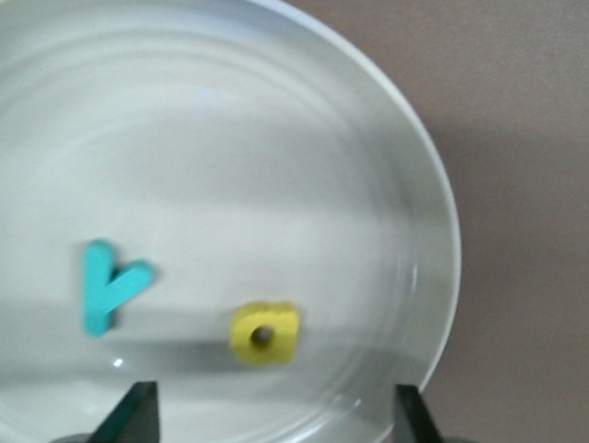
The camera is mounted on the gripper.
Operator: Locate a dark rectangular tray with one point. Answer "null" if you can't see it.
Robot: null
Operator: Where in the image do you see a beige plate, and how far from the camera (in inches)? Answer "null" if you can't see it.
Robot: (395, 156), 6.2 in
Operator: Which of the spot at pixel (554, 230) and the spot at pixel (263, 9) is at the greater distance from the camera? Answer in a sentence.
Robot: Between the spot at pixel (263, 9) and the spot at pixel (554, 230), the one that lies farther from the camera is the spot at pixel (554, 230).
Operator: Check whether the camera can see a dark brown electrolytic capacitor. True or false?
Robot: false
